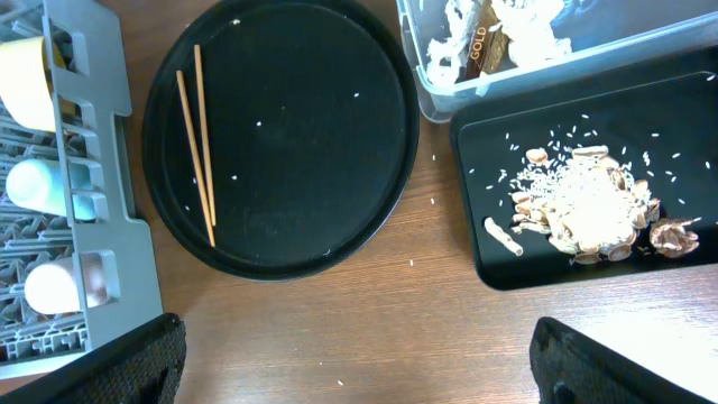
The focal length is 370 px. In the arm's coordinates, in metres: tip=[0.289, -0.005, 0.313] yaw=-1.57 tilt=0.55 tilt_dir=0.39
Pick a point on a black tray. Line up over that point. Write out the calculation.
Black tray: pixel (654, 97)
Where the gripper would land: (423, 254)
Error right in the picture ~ 0.232 m
Error up in the picture ~ 0.162 m
Picture right, in the arm's axes = (cos(yaw), sin(yaw)) = (cos(-1.57), sin(-1.57)) = (0.001, -1.000)
Picture up, in the arm's axes = (-sin(yaw), cos(yaw)) = (1.000, 0.001)
Move = error right * picture right + error up * picture up = 0.232 * (0.001, -1.000) + 0.162 * (1.000, 0.001) = (0.162, -0.232) m
Target = tip + move = (0.289, -0.005) + (0.162, -0.232) = (0.451, -0.237) m
Length of the move = sqrt(0.162**2 + (-0.232)**2) = 0.283 m
Lined up to begin with (within 0.02 m)? 0.283 >= 0.02, so no
